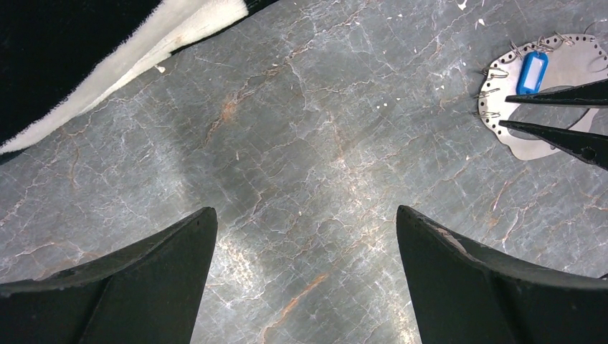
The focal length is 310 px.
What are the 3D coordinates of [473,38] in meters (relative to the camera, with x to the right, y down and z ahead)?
(0.154, -0.126, 0.287)

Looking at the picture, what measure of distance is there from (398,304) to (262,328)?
5.29 inches

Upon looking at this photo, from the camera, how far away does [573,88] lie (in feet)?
0.711

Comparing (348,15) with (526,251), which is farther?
(526,251)

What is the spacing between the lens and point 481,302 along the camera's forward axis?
76 millimetres

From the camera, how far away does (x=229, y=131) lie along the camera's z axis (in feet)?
0.802

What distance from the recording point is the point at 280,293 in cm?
27.4

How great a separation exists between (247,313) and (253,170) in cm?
12.6

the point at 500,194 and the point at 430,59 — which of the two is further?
the point at 500,194

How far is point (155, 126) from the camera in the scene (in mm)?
231

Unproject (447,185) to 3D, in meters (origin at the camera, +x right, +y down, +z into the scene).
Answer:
(0.136, 0.012, 0.302)

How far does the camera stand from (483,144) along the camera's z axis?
0.306 meters

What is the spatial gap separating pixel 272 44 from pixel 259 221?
5.67 inches

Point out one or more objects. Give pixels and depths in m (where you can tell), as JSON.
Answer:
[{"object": "blue-headed key", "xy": [533, 72], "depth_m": 0.300}, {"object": "keyring", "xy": [573, 61]}]

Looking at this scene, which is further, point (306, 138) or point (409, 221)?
point (306, 138)

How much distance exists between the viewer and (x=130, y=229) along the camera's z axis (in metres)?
0.236

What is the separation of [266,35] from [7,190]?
0.705 ft

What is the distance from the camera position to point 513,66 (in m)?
0.300
